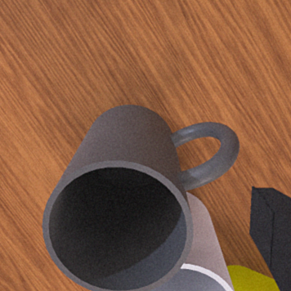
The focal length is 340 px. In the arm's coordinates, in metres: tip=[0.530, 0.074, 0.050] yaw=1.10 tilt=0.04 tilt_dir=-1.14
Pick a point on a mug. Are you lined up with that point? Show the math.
Mug: at (129, 207)
Spot straight below the gripper: (132, 111)
Error right in the picture ≈ -0.002 m
Error up in the picture ≈ -0.062 m
Picture right, in the arm's axes = (cos(yaw), sin(yaw)) = (cos(1.10), sin(1.10)) = (0.454, 0.891)
Picture up, in the arm's axes = (-sin(yaw), cos(yaw)) = (-0.891, 0.454)
Move = error right × picture right + error up × picture up = -0.002 × (0.454, 0.891) + (-0.062) × (-0.891, 0.454) = (0.054, -0.030) m
Target = tip + move = (0.530, 0.074) + (0.054, -0.030) = (0.584, 0.044) m
Distance to move = √(0.054² + (-0.030)²) = 0.062 m
Lined up (within 0.02 m)? 0.062 ≥ 0.02, so no
